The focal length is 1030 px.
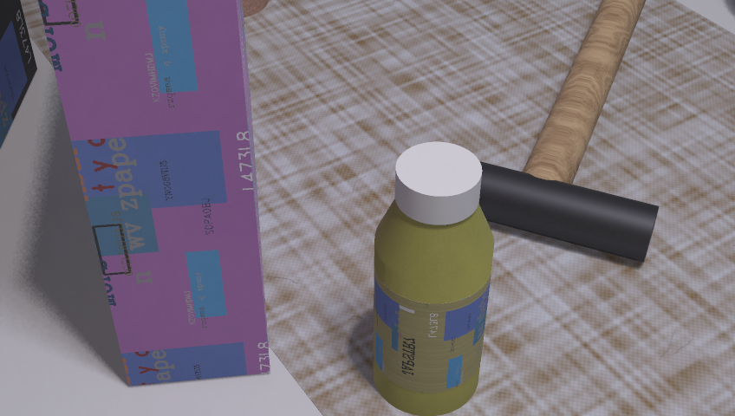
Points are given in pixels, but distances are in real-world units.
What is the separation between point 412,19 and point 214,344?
0.981 feet

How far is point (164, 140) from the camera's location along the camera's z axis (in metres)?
0.345

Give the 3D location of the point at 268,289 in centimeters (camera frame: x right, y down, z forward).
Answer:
(-4.5, 3.7, 46.7)

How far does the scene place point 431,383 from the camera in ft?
1.315

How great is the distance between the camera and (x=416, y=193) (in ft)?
1.145

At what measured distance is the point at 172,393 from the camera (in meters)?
0.423

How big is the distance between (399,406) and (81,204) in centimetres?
19.9

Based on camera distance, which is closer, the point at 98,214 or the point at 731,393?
the point at 98,214

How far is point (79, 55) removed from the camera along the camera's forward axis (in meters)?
0.320

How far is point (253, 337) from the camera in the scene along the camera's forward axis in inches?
16.33

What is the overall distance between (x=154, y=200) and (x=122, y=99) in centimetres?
4.4

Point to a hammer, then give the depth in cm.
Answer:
(563, 151), 50.4 cm

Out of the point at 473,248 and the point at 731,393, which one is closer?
the point at 473,248

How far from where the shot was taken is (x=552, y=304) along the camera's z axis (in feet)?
1.512

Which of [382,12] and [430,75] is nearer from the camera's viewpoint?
[430,75]

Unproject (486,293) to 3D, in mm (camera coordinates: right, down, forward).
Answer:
(45, 32, 385)

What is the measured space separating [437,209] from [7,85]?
303 mm

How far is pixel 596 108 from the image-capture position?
0.539 metres
